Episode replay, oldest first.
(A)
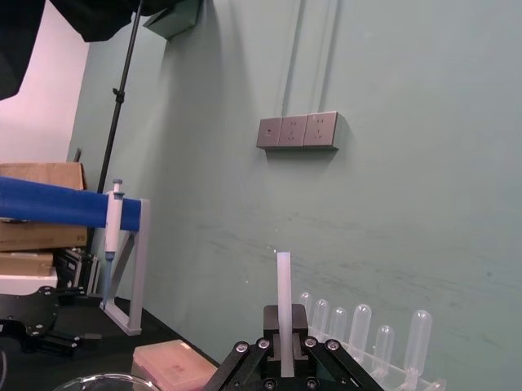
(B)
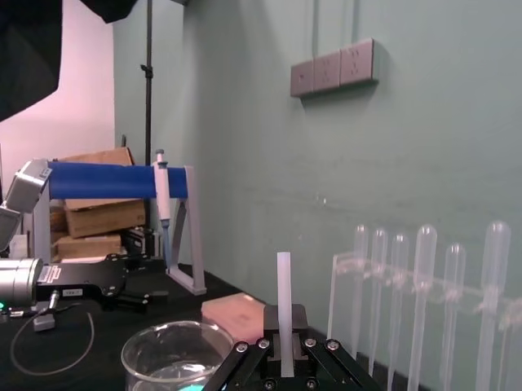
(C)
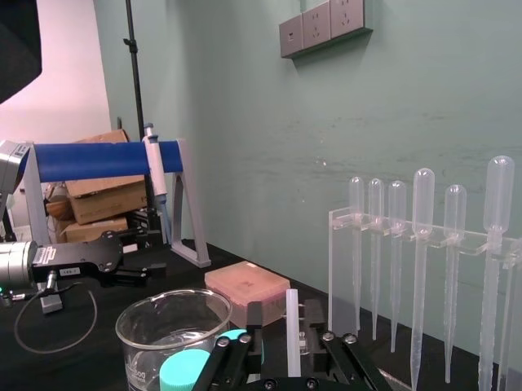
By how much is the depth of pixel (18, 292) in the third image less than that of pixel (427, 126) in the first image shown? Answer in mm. 293 mm
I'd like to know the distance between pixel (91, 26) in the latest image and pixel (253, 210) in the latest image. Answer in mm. about 2046 mm
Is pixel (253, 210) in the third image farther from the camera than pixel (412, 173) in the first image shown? yes
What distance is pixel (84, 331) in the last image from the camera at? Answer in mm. about 456 mm
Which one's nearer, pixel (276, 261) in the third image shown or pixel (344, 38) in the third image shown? pixel (344, 38) in the third image shown
